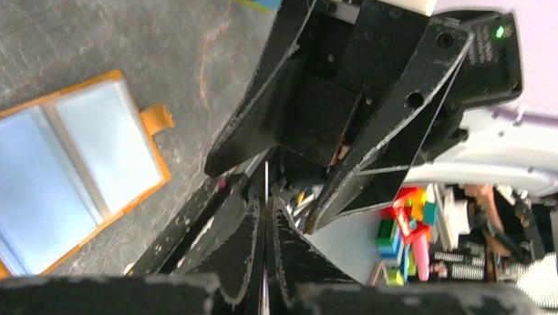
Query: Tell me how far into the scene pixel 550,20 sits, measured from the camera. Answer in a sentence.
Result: Relative to the camera, pixel 550,20 sits at a depth of 58.8 centimeters.
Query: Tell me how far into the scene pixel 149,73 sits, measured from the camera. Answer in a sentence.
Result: Relative to the camera, pixel 149,73 sits at a depth of 35.6 centimeters.
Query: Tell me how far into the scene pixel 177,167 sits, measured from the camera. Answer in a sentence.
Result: Relative to the camera, pixel 177,167 sits at a depth of 37.3 centimeters.
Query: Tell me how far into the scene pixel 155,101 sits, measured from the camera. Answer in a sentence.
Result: Relative to the camera, pixel 155,101 sits at a depth of 35.9 centimeters.
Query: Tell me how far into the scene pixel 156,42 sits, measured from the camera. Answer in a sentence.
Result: Relative to the camera, pixel 156,42 sits at a depth of 36.9 centimeters.
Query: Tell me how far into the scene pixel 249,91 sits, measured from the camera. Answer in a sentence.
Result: Relative to the camera, pixel 249,91 sits at a depth of 20.2 centimeters.
